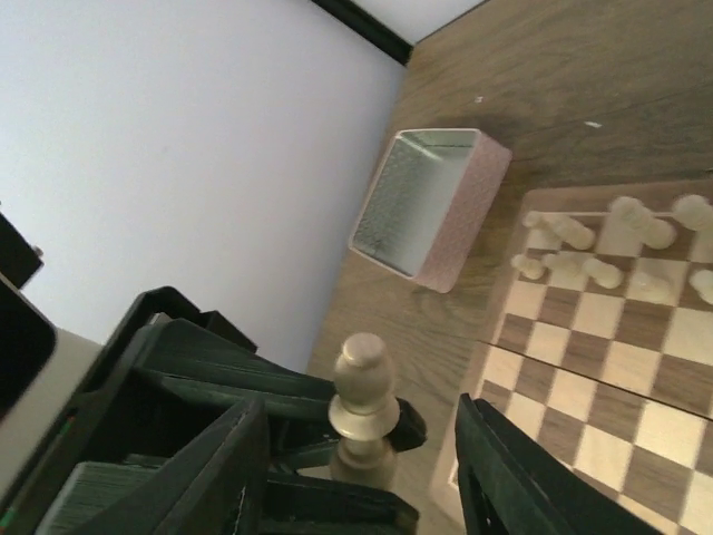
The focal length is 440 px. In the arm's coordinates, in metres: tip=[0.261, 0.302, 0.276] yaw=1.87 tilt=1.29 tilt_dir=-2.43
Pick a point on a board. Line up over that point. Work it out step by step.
Board: pixel (640, 356)
Spot straight below the gripper: (361, 424)
Offset right in the picture ≈ -0.027 m, after correcting for the viewing angle (in raw pixels, the point is right of the landing spot)
Offset up in the picture ≈ 0.090 m
Picture right, in the arm's axes = (cos(yaw), sin(yaw)) = (cos(1.87), sin(1.87)) = (-0.295, 0.956)
Picture up, in the arm's axes = (-sin(yaw), cos(yaw)) = (-0.956, -0.295)
Move = offset right · picture right + offset up · picture up = -0.027 · (-0.295, 0.956) + 0.090 · (-0.956, -0.295) = (-0.078, -0.052) m
New position = tip + move = (0.261, 0.302) + (-0.078, -0.052) = (0.183, 0.250) m
Length of the move = √((-0.078)² + (-0.052)²) = 0.094 m
Lined up to begin with (within 0.02 m)? 0.094 ≥ 0.02, so no
